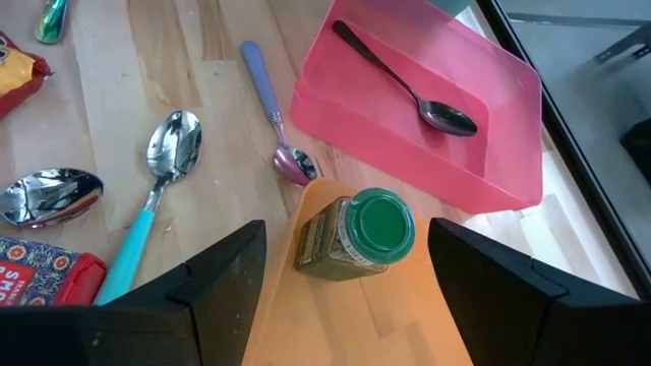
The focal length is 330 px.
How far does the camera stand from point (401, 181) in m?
0.342

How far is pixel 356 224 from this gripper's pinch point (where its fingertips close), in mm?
75

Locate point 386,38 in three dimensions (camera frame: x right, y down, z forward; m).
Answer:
(0.075, -0.175, 0.406)

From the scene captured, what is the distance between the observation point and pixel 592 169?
17.29 inches

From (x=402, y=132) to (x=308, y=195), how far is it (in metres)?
0.168

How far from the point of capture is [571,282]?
64 mm

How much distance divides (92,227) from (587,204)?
55.7cm

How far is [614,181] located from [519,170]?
232.8cm

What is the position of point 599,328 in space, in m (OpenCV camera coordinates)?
(0.041, 0.022, 0.049)

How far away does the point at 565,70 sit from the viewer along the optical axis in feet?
7.549

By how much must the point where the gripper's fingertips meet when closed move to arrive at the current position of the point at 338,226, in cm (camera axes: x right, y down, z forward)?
(-0.3, 0.8, 8.2)

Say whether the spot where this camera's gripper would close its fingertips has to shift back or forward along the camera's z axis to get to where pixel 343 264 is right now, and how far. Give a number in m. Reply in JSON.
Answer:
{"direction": "forward", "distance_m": 0.096}

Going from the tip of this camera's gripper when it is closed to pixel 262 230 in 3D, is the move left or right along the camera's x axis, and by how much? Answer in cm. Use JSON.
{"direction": "left", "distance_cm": 2.9}

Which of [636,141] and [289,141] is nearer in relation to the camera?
[289,141]

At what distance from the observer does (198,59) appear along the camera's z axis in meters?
0.308

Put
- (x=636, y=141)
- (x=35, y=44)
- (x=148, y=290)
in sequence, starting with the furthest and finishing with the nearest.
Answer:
(x=636, y=141), (x=35, y=44), (x=148, y=290)

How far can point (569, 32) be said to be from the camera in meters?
2.521

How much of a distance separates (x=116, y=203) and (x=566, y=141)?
53.2 centimetres

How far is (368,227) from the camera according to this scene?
18.4 centimetres

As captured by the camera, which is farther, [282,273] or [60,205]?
[282,273]

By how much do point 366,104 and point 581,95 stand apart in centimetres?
261.5

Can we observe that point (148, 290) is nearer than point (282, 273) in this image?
Yes

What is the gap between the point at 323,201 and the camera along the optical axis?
0.838 feet

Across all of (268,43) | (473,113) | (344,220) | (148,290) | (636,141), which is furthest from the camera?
(636,141)

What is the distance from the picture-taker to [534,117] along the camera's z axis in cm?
35.8

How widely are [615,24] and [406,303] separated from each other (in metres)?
3.887

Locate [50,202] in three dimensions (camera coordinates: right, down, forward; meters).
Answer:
(-0.175, 0.014, 0.209)
